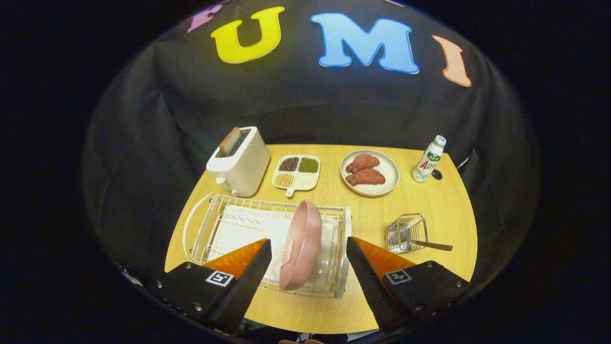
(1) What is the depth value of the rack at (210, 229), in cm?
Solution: 42 cm
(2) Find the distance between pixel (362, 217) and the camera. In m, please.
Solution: 0.42 m
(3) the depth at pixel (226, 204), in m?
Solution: 0.48 m
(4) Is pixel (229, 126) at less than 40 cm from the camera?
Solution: no
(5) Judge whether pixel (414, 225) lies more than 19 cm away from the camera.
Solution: yes
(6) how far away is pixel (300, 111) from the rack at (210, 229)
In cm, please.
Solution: 60 cm
